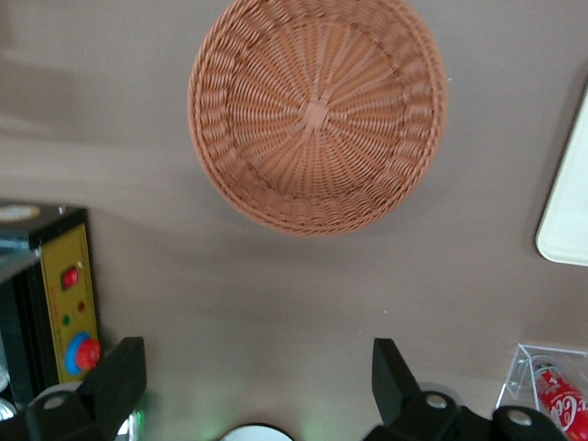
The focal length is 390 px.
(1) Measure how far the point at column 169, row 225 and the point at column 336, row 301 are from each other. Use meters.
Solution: Just about 0.267 m.
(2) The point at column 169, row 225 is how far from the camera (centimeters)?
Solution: The point at column 169, row 225 sits about 55.6 cm away.
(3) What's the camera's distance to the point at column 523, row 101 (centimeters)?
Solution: That's 47.2 cm.
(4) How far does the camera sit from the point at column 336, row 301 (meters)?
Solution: I'd say 0.574 m.
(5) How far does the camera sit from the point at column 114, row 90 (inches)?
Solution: Roughly 19.8 in.
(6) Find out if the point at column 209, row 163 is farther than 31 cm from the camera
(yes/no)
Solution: Yes.
